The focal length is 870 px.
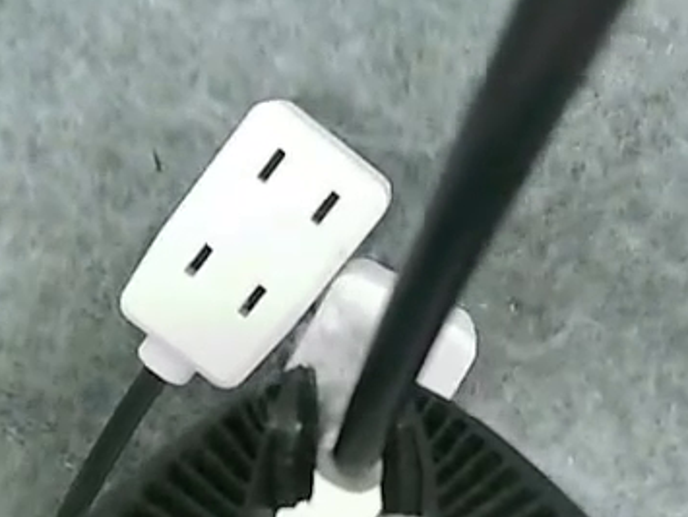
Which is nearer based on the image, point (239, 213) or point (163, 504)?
point (163, 504)

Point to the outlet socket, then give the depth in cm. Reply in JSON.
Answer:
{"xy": [260, 243], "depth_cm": 15.9}

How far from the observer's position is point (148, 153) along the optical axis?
17.6 centimetres

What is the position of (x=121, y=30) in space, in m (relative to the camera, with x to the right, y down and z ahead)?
(-0.042, -0.043, 0.170)

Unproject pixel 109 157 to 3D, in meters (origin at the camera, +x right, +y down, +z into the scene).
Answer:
(-0.046, -0.020, 0.177)

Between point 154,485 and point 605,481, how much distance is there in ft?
0.371

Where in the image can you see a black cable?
(549, 51)

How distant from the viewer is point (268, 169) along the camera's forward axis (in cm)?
15.7

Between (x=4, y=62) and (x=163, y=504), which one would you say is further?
(x=4, y=62)

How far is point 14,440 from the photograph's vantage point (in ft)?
0.636

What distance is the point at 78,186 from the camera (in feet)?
0.587

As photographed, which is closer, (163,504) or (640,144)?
(163,504)

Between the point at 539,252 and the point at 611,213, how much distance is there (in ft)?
0.052

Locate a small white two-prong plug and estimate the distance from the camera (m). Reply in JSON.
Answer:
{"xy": [330, 337], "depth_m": 0.161}

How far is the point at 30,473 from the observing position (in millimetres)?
195

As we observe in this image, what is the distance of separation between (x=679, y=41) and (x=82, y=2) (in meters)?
0.111

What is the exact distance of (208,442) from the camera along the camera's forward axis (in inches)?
4.48

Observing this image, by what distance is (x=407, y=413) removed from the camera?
0.420 feet

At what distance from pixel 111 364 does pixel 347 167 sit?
7.0 centimetres

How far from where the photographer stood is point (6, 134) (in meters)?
0.178
